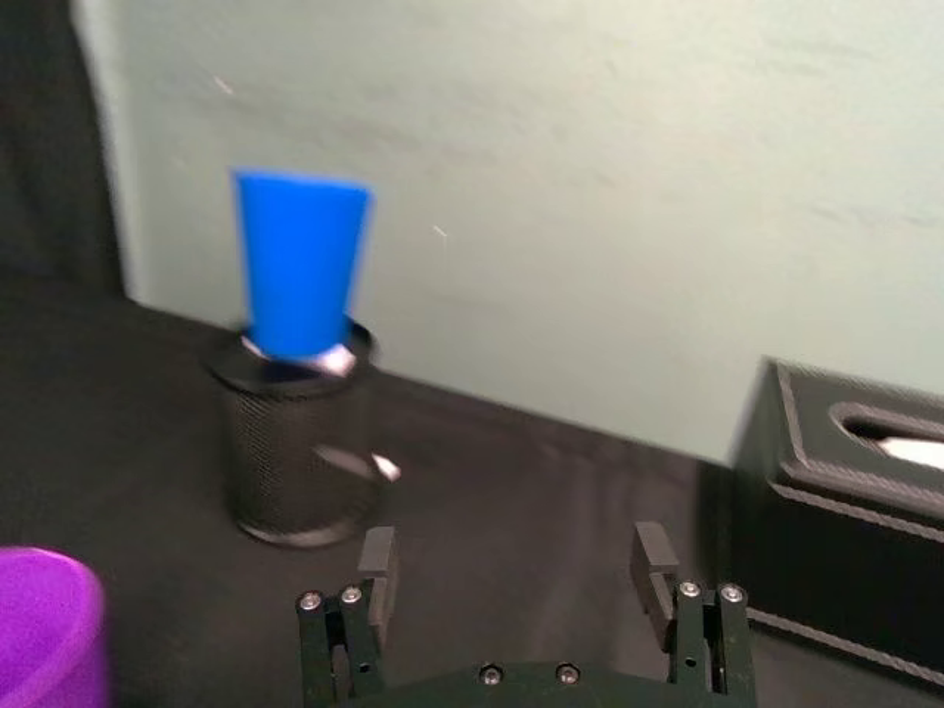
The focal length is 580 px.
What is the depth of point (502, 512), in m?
0.341
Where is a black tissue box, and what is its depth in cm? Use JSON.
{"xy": [834, 534], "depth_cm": 24.7}
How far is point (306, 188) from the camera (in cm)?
24.1
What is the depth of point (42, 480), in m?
0.330
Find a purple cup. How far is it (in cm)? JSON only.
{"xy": [50, 596], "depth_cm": 19.2}
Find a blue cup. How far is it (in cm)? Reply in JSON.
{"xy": [303, 221], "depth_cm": 24.6}
